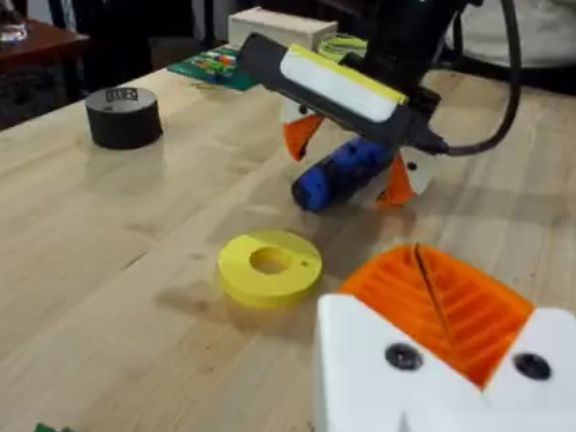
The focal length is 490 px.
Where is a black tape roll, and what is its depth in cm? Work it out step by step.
Pixel: (120, 107)
Edge pixels: (90, 123), (156, 112)
Apparent span = √((156 - 90)² + (123 - 112)²) = 67 px
Real span ≈ 7.9 cm
Depth = focal length · real span / apparent span = 490 · 7.9 / 67 = 57.8 cm
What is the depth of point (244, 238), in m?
0.447
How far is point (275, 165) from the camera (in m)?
0.596
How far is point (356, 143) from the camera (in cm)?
56.8
